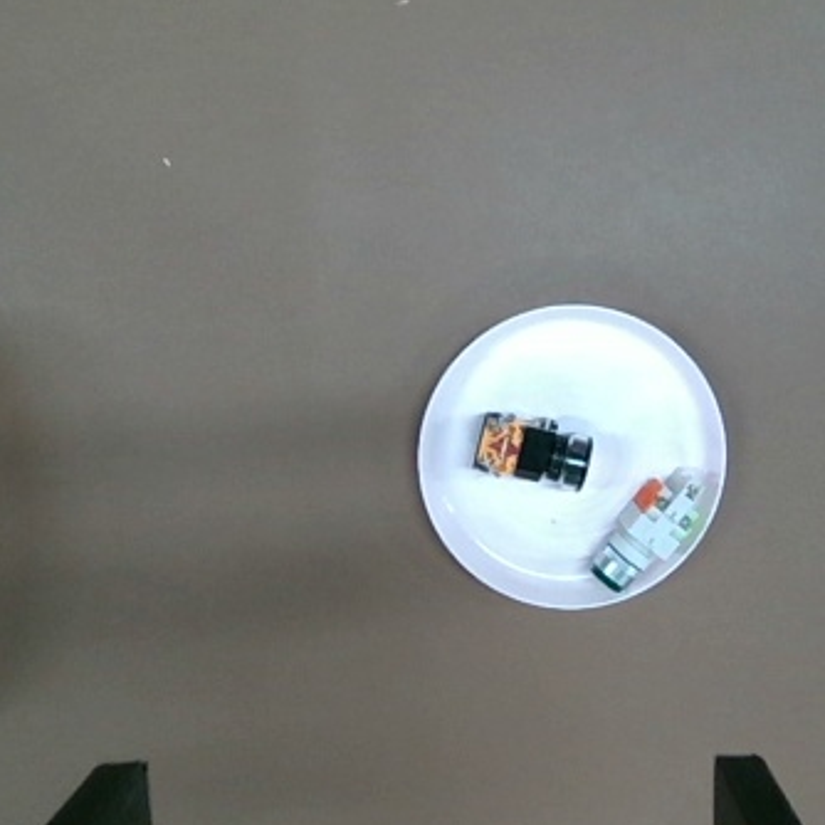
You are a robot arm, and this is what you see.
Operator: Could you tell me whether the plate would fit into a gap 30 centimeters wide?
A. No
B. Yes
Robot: B.
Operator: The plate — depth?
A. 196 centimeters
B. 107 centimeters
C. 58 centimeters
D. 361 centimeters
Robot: C.
